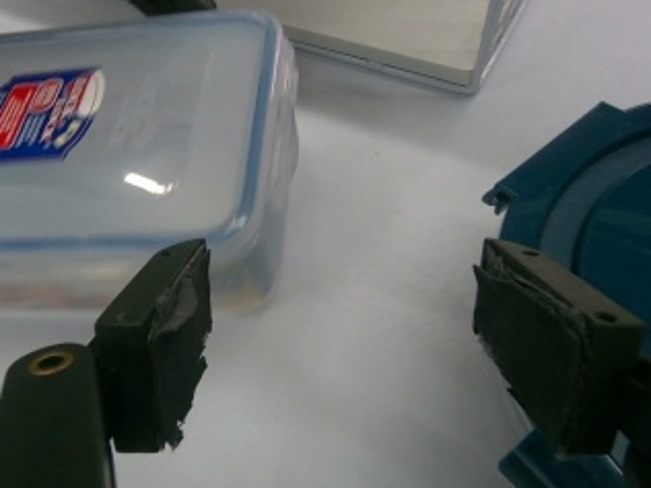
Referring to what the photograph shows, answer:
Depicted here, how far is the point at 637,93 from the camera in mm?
239

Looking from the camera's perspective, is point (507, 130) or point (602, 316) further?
point (507, 130)

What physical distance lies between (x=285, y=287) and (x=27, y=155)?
0.116 metres

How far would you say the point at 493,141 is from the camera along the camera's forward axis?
0.233 m

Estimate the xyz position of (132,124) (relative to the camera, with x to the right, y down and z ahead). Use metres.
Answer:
(-0.074, -0.046, 0.169)

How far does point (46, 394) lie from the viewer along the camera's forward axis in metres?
0.057

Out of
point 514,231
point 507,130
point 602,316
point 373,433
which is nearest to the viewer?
point 602,316

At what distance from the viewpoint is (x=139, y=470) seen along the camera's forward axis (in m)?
0.170

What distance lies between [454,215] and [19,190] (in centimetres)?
18.2

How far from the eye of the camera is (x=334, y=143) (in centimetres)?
24.3

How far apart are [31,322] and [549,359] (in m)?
0.221

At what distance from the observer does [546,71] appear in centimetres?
25.3

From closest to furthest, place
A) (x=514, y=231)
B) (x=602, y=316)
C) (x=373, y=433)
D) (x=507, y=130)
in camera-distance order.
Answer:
(x=602, y=316), (x=514, y=231), (x=373, y=433), (x=507, y=130)

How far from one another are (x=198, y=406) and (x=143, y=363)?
0.417 ft

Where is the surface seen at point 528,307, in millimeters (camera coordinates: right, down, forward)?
(37, 12, 82)

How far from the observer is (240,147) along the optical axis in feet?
0.520

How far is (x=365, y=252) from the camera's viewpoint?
20.9cm

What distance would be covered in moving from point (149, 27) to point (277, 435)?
0.590 feet

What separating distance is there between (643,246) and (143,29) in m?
0.203

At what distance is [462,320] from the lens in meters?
0.188

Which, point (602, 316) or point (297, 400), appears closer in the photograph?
point (602, 316)

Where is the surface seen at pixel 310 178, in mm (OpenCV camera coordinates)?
(-8, -34, 233)

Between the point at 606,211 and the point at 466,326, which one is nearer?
the point at 606,211
